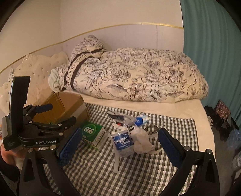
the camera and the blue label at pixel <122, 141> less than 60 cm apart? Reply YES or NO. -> YES
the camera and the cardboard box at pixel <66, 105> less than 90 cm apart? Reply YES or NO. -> YES
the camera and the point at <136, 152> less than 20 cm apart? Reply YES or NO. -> NO
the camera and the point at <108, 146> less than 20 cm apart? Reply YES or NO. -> NO
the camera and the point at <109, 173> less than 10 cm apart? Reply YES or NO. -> NO
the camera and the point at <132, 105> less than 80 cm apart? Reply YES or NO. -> YES
